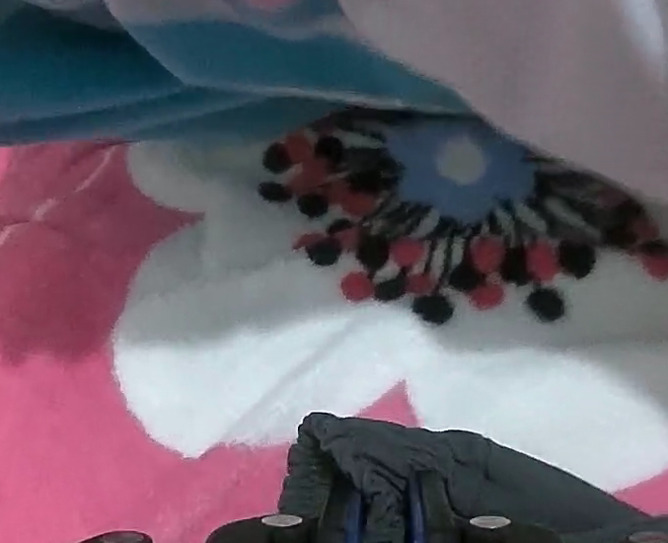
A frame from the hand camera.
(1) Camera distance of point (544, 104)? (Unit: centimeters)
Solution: 12.9
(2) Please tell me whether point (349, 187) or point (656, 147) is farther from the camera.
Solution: point (349, 187)
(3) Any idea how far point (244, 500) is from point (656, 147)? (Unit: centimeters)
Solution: 12.3
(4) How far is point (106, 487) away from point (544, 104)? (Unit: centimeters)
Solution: 14.4
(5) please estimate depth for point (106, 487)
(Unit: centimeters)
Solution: 18.6
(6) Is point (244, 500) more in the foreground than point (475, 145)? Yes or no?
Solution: Yes
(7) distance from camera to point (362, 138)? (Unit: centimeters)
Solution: 23.7
